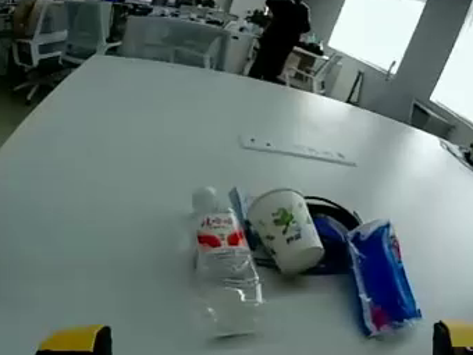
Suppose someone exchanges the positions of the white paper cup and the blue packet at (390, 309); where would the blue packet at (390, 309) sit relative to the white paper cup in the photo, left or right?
Left.
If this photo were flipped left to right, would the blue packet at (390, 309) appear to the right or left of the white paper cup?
Left.
